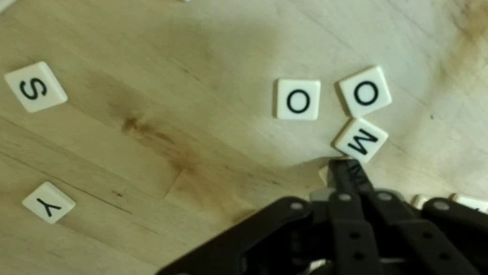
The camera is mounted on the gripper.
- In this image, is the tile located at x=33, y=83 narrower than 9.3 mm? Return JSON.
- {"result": false}
